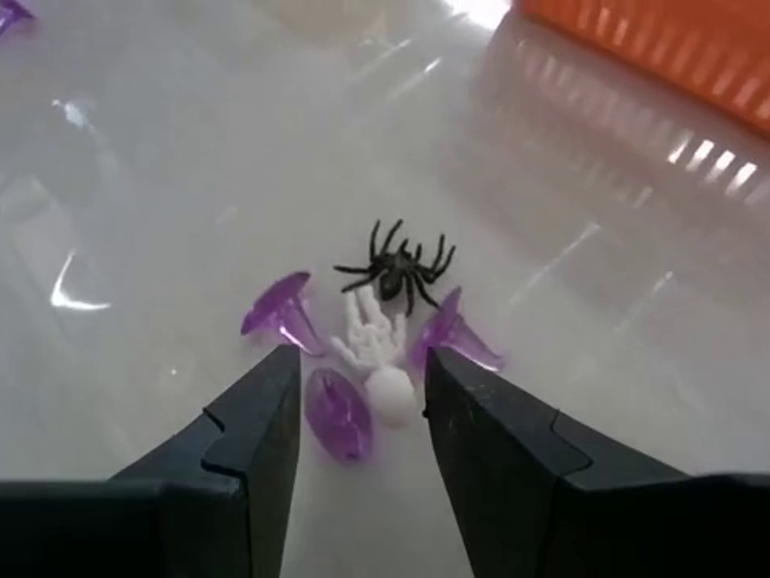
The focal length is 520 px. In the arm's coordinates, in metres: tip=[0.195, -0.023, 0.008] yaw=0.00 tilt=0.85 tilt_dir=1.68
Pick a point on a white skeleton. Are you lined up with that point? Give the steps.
White skeleton: at (377, 337)
Where the gripper would land if lowered vertically: (380, 406)
Gap right in the picture ~ 0.000 m
Gap up in the picture ~ 0.018 m
Picture right, in the arm's axes = (cos(yaw), sin(yaw)) = (cos(0.00), sin(0.00)) = (1.000, 0.000)
Picture up, in the arm's axes = (-sin(yaw), cos(yaw)) = (0.000, 1.000)
Move = gap right * picture right + gap up * picture up = 0.000 * (1.000, 0.000) + 0.018 * (0.000, 1.000) = (0.000, 0.018) m
New position = tip + move = (0.195, -0.023) + (0.000, 0.018) = (0.195, -0.005) m
Distance to move = sqrt(0.000**2 + 0.018**2) = 0.018 m
Lined up (within 0.02 m)? 0.018 < 0.02, so yes
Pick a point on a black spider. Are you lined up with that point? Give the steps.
Black spider: at (395, 267)
Where the gripper would land if lowered vertically: (380, 406)
Gap right in the picture ~ 0.006 m
Gap up in the picture ~ 0.040 m
Picture right, in the arm's axes = (cos(yaw), sin(yaw)) = (cos(0.00), sin(0.00)) = (1.000, 0.000)
Picture up, in the arm's axes = (-sin(yaw), cos(yaw)) = (0.000, 1.000)
Move = gap right * picture right + gap up * picture up = 0.006 * (1.000, 0.000) + 0.040 * (0.000, 1.000) = (0.006, 0.040) m
New position = tip + move = (0.195, -0.023) + (0.006, 0.040) = (0.201, 0.017) m
Distance to move = sqrt(0.006**2 + 0.040**2) = 0.040 m
Lined up (within 0.02 m)? 0.040 >= 0.02, so no
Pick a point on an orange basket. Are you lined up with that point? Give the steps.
Orange basket: at (743, 50)
Where the gripper would land if lowered vertically: (380, 406)
Gap right in the picture ~ 0.107 m
Gap up in the picture ~ 0.093 m
Picture right, in the arm's axes = (cos(yaw), sin(yaw)) = (cos(0.00), sin(0.00)) = (1.000, 0.000)
Picture up, in the arm's axes = (-sin(yaw), cos(yaw)) = (0.000, 1.000)
Move = gap right * picture right + gap up * picture up = 0.107 * (1.000, 0.000) + 0.093 * (0.000, 1.000) = (0.107, 0.093) m
New position = tip + move = (0.195, -0.023) + (0.107, 0.093) = (0.302, 0.070) m
Distance to move = sqrt(0.107**2 + 0.093**2) = 0.142 m
Lined up (within 0.02 m)? 0.142 >= 0.02, so no
